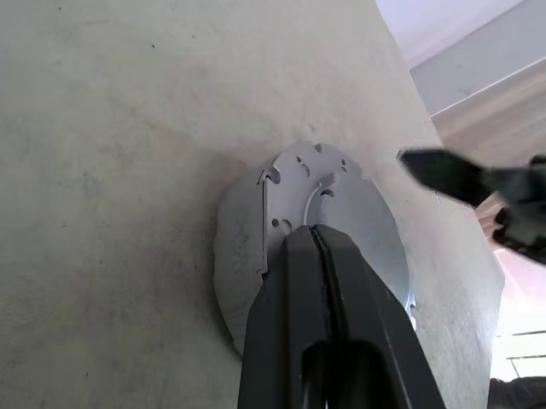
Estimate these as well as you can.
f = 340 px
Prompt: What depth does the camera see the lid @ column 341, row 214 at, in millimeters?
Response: Around 131 mm

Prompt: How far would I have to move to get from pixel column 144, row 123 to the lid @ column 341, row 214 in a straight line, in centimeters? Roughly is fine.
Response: Around 8 cm

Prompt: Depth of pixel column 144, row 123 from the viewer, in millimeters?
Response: Around 116 mm

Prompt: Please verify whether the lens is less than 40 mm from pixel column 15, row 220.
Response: No

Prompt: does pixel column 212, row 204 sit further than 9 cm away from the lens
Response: Yes

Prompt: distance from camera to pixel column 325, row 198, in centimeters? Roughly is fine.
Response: Around 13 cm

